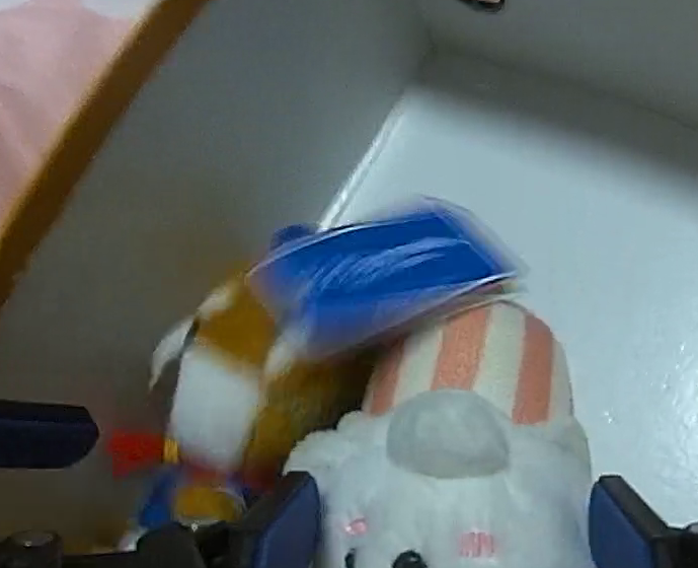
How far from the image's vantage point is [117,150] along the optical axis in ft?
0.608

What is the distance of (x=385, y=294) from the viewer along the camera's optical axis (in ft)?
0.504

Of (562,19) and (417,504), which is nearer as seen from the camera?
(417,504)

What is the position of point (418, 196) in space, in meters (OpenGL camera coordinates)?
(0.024, 0.030, -0.257)

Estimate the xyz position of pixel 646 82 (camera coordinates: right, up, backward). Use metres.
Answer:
(0.090, 0.063, -0.214)

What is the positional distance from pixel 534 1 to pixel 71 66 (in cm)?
16.0

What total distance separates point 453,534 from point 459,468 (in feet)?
0.036

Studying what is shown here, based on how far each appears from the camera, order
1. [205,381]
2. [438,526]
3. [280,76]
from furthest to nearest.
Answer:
[280,76], [205,381], [438,526]

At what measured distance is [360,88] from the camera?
251mm

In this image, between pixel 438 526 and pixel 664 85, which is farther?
pixel 664 85

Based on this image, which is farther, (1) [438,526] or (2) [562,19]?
(2) [562,19]

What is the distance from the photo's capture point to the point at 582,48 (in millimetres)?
218

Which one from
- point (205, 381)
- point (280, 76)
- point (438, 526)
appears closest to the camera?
point (438, 526)

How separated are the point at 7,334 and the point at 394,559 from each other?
0.390ft

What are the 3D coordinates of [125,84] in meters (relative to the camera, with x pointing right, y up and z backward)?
(-0.057, 0.049, -0.179)

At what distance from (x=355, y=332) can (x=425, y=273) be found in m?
0.019

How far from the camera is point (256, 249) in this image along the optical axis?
0.243 m

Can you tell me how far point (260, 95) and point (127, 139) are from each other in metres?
0.047

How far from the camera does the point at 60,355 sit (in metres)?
0.195

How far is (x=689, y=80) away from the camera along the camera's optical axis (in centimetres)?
20.1

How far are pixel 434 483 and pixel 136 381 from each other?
0.424 feet

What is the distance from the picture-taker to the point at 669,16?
0.183m

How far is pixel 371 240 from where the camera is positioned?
0.162 meters
